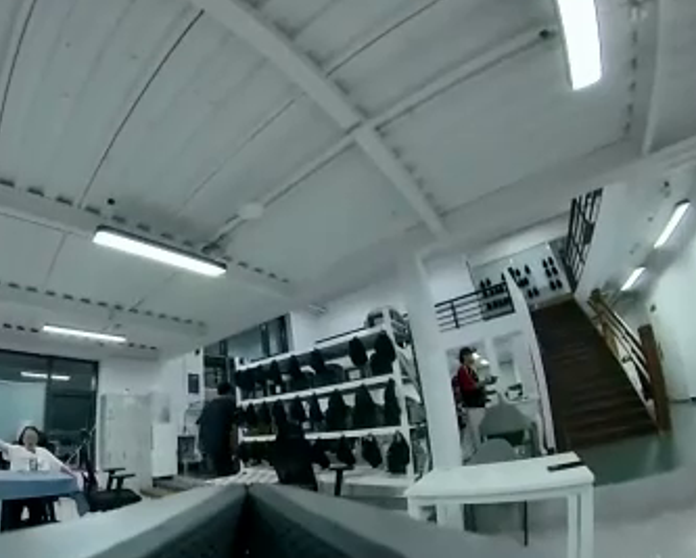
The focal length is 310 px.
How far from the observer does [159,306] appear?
3708 mm

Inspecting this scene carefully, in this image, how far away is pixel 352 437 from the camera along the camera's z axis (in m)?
2.556

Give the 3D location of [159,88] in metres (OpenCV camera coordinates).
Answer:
(-0.954, -1.110, 1.443)

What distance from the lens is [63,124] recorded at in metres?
1.336

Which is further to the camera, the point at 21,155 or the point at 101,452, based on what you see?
the point at 101,452

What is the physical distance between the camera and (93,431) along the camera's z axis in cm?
312.9

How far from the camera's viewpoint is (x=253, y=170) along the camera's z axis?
219.9 cm

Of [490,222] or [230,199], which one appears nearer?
[230,199]

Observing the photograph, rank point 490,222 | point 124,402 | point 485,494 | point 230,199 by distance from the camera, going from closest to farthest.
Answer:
1. point 485,494
2. point 230,199
3. point 490,222
4. point 124,402

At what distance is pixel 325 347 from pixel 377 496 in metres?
1.519

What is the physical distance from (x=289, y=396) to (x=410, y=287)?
62.87 inches

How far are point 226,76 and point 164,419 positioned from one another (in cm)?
440.4

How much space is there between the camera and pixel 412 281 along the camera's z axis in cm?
323.1

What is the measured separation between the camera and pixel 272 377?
310.5 centimetres

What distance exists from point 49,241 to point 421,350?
364.8 centimetres

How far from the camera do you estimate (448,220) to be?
125.93 inches

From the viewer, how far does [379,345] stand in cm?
263.7

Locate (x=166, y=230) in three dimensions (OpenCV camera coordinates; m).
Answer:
(-1.579, -0.479, 2.498)

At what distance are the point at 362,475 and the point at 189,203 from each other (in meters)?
2.665

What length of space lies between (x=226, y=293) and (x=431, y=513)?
10.808ft

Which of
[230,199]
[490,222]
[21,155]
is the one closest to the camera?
[21,155]

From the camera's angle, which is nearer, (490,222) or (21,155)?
(21,155)

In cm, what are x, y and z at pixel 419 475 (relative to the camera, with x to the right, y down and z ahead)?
(64.3, 151.4, 228.9)
